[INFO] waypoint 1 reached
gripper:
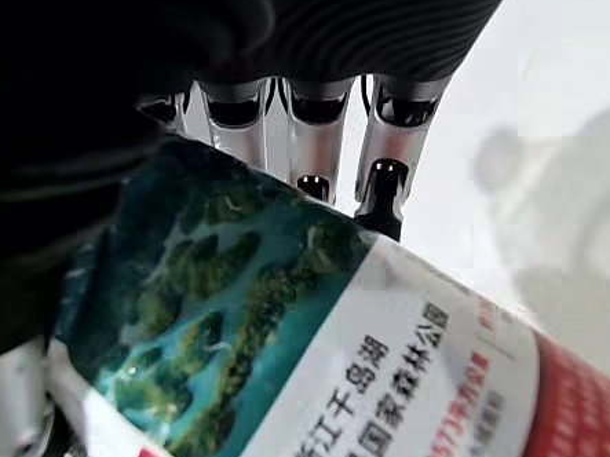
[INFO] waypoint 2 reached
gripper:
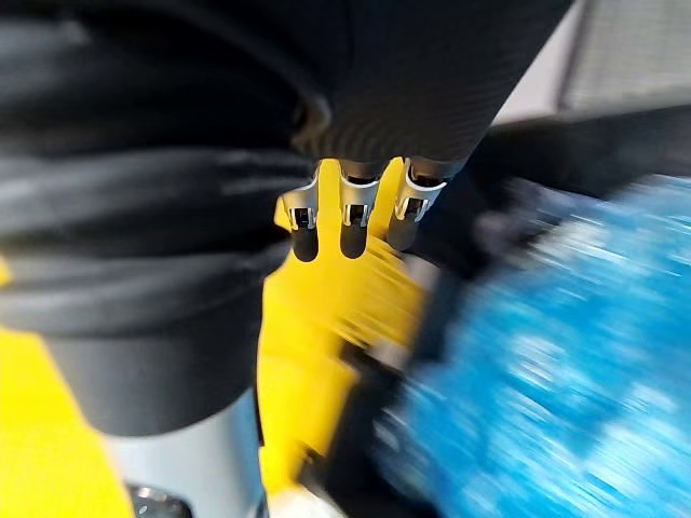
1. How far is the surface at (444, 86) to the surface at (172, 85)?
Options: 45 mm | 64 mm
45 mm
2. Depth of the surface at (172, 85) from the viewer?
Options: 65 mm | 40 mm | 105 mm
40 mm
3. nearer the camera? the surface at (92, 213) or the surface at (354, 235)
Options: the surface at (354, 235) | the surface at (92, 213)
the surface at (92, 213)
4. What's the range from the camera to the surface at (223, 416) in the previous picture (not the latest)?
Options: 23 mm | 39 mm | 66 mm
66 mm
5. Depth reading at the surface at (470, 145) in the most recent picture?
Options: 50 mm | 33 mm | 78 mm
78 mm
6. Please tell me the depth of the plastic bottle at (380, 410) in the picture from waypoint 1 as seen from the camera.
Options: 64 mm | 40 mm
64 mm
